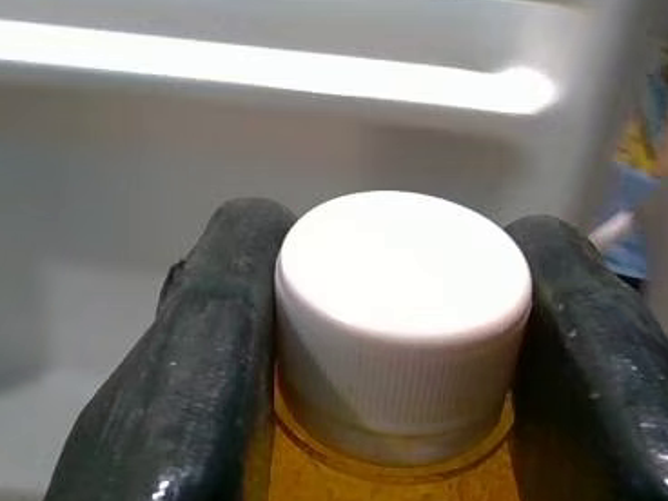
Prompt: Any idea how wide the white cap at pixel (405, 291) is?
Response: Roughly 2.5 cm.

